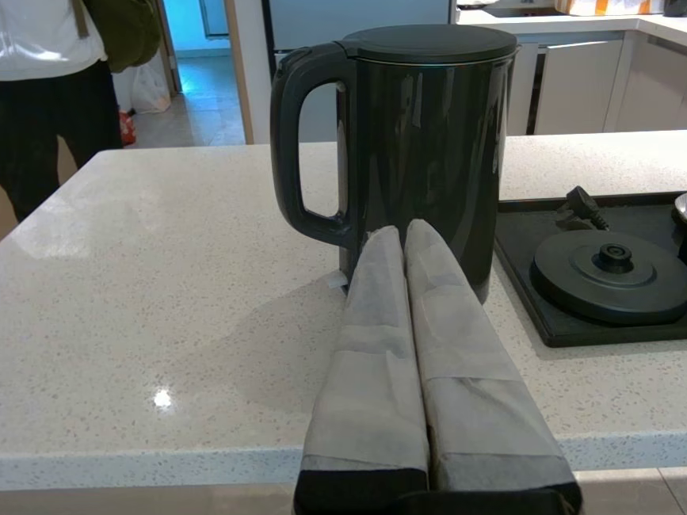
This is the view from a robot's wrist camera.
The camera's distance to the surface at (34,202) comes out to 1.642 m.
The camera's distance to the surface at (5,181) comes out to 1.590 m.
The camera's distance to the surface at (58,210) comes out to 0.699 m.
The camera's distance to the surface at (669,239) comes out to 0.559 m.
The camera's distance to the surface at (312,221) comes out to 0.421 m.
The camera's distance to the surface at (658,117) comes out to 1.874 m.
